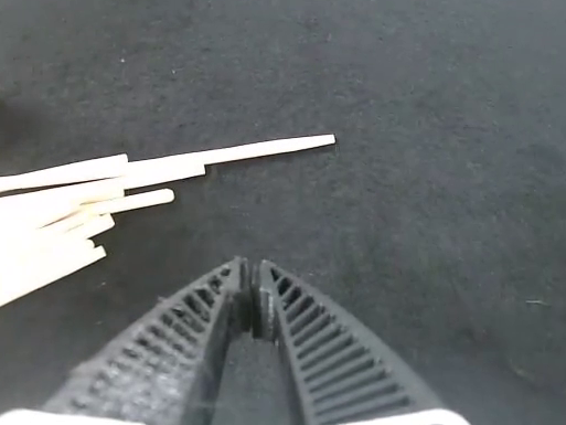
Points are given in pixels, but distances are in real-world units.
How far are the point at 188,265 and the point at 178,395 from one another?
4.11 inches

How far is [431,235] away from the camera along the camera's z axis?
191 millimetres

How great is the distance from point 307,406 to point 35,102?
20.4 centimetres

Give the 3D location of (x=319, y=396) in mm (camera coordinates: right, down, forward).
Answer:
(7, 33, 91)

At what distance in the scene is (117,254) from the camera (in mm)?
195

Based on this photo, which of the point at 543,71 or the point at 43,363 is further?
the point at 543,71

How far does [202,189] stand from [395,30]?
121 millimetres

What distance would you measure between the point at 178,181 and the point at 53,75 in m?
0.090

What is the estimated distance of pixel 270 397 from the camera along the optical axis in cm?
17.1

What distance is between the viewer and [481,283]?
18.3 cm

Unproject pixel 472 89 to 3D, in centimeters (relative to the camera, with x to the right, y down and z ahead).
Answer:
(8.3, -5.4, 22.0)

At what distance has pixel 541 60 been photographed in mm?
224

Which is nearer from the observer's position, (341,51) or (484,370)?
(484,370)

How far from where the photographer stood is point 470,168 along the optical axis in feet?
0.665

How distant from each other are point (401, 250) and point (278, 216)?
4.9cm

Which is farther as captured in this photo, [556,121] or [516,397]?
[556,121]

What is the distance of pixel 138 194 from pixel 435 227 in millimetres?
118

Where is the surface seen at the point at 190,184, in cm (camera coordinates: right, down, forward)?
(-3.8, -1.1, 20.7)

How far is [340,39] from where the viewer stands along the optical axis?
0.237 metres

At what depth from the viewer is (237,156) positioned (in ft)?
0.692

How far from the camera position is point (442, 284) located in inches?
7.21
